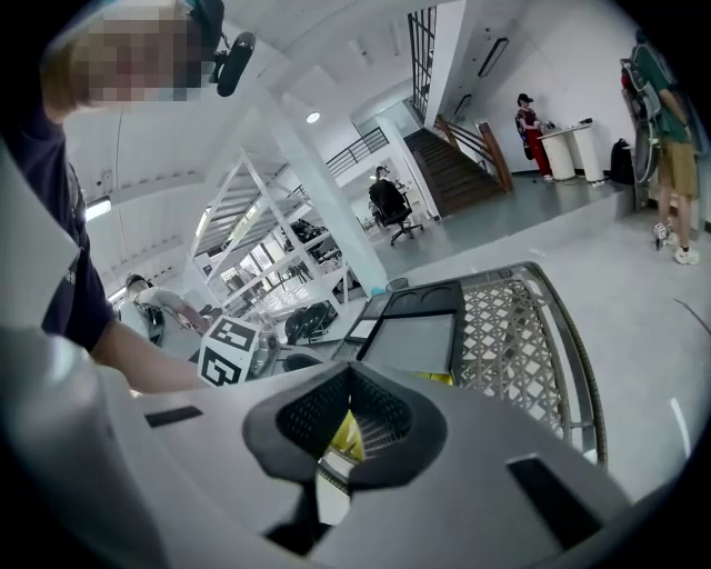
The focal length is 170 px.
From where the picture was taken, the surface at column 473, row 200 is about 247 cm away.
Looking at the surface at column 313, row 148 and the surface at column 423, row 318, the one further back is the surface at column 313, row 148.
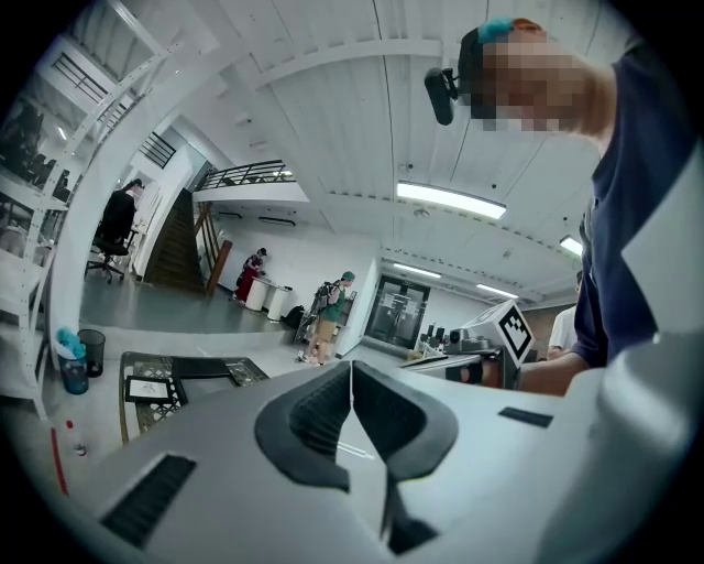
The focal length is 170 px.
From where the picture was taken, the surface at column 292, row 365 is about 228 cm away.
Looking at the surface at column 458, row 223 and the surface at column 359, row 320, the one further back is the surface at column 359, row 320.
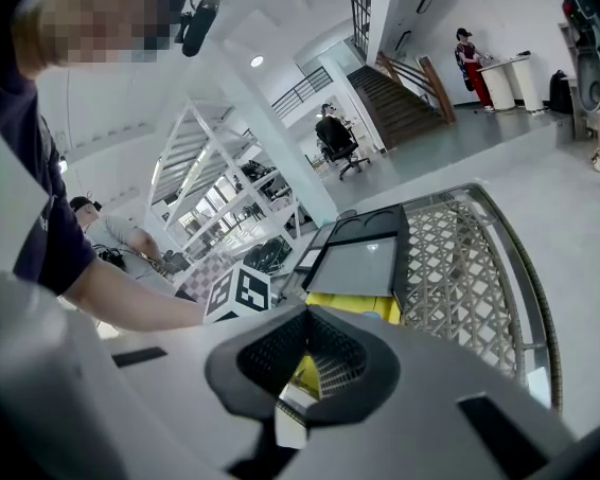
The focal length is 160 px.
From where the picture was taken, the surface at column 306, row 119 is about 556 cm away.
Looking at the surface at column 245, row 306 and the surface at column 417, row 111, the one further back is the surface at column 417, row 111.
